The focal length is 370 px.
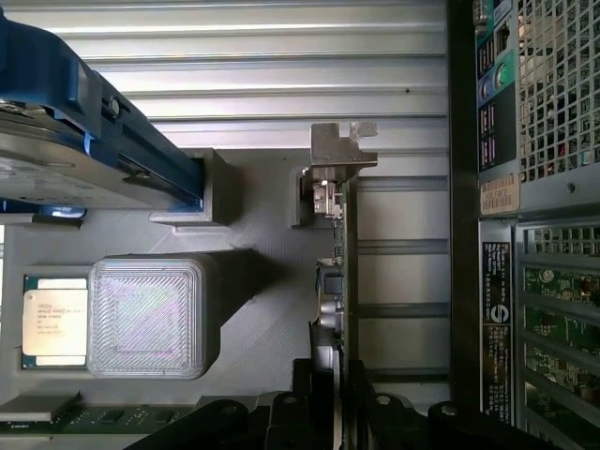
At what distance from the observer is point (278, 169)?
0.752 ft

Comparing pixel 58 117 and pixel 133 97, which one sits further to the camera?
pixel 133 97

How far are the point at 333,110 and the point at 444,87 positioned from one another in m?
0.073

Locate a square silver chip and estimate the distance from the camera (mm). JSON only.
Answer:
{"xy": [55, 322], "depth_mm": 209}

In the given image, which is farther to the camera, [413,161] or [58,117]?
[413,161]

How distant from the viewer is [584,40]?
5.16 inches

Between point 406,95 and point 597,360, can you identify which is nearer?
point 597,360

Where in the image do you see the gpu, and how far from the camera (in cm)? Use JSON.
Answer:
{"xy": [342, 282], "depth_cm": 13.8}

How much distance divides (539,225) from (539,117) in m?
0.058

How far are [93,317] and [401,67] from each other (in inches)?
8.90

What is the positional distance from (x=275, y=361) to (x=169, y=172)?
0.131 m

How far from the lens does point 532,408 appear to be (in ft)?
0.661

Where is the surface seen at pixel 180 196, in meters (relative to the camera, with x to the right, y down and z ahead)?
(-0.057, -0.016, 0.178)

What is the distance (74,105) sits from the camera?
0.270ft

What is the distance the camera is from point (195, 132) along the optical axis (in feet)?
0.773

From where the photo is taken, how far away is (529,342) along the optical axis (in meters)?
0.198

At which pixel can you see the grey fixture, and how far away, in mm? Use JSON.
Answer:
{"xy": [254, 310], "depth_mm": 224}

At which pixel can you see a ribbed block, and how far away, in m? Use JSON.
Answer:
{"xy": [151, 320], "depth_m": 0.083}

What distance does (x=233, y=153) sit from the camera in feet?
0.758

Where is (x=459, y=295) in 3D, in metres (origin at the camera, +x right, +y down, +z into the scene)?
(0.092, 0.038, 0.209)

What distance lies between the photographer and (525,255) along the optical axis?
19.9 centimetres
